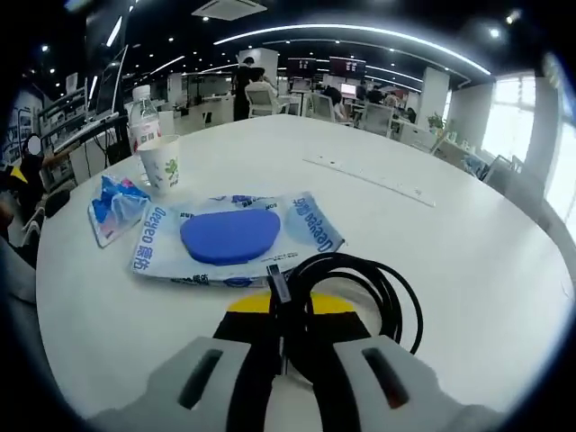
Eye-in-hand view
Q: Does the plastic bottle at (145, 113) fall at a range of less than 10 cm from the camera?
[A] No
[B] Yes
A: A
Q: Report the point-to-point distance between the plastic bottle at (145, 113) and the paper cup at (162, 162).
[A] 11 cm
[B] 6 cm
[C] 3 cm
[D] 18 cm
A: A
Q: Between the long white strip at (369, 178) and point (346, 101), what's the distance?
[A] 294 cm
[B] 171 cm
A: A
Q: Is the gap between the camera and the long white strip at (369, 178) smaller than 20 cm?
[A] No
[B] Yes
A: A
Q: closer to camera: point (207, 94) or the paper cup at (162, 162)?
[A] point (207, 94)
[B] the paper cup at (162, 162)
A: B
